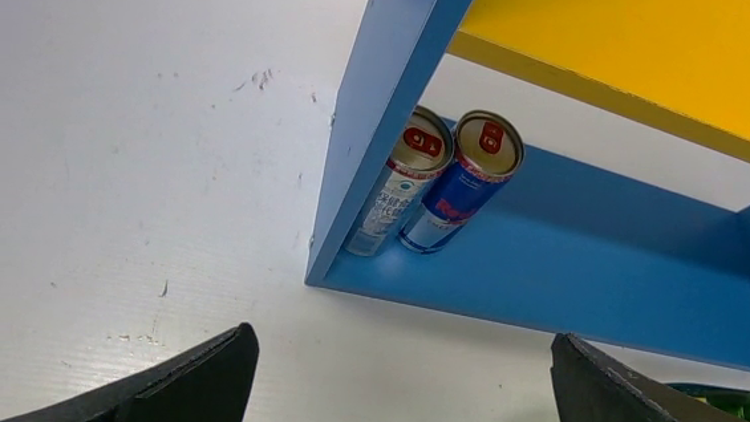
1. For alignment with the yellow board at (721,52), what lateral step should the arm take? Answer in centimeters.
About 14.5 centimeters right.
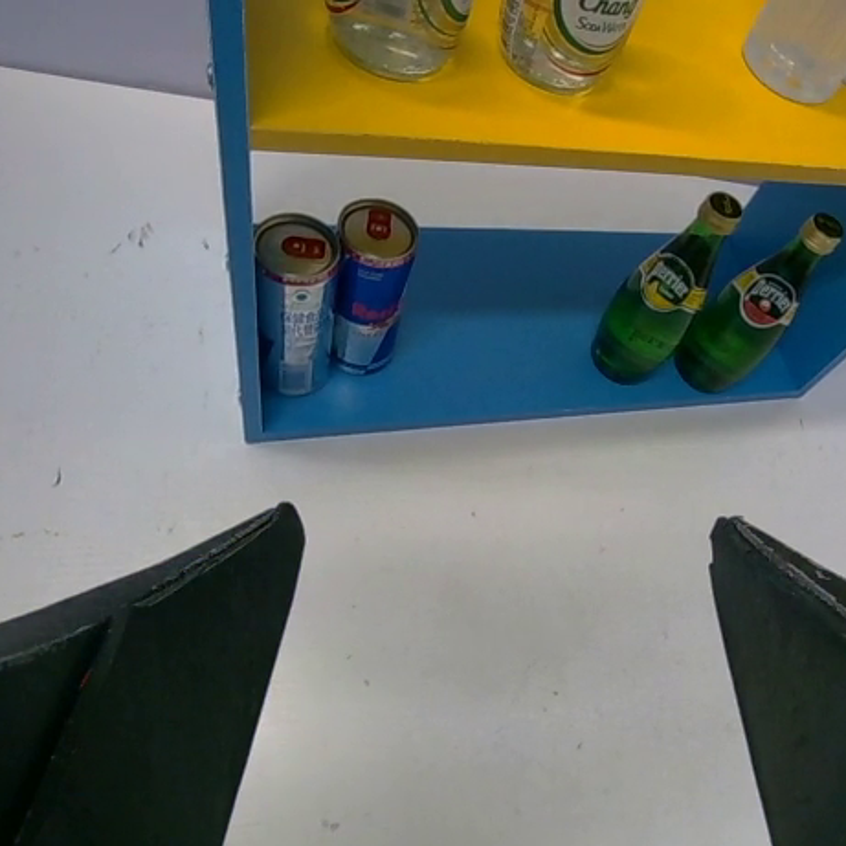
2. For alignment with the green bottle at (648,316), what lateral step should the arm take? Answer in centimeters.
About 9.0 centimeters right.
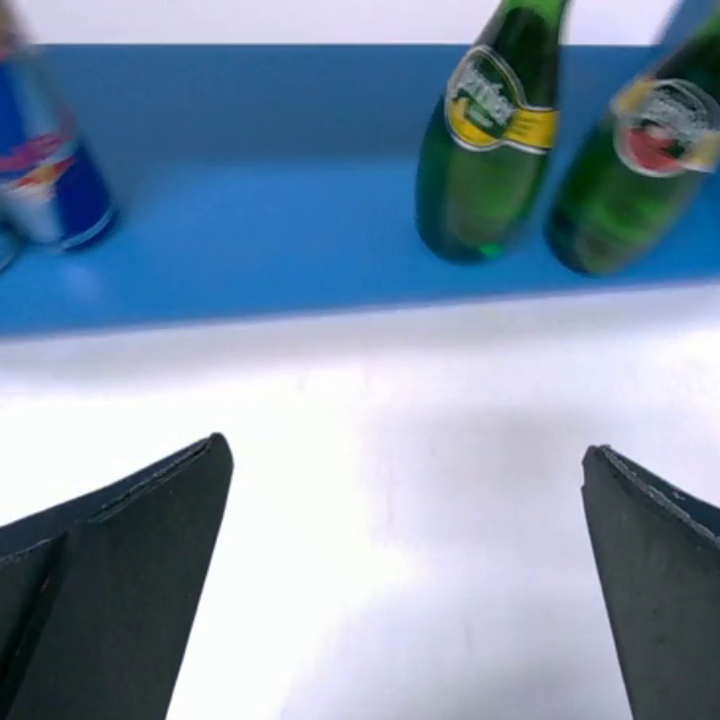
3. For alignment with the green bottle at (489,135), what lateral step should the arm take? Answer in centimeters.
About 3.2 centimeters right.
